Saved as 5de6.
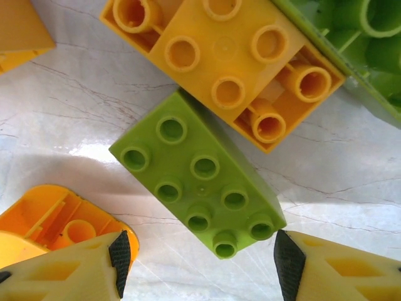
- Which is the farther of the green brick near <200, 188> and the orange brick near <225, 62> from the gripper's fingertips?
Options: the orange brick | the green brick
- the orange brick
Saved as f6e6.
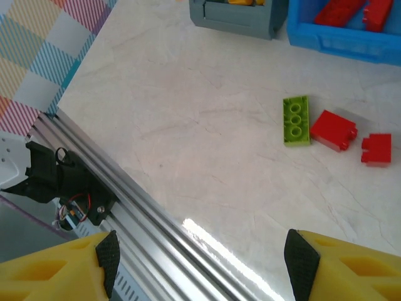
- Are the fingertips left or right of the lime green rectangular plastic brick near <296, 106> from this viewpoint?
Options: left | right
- left
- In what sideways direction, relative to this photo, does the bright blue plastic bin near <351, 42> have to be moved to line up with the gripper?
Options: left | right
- left
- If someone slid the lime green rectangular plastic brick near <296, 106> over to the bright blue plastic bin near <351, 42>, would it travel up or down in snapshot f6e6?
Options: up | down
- up
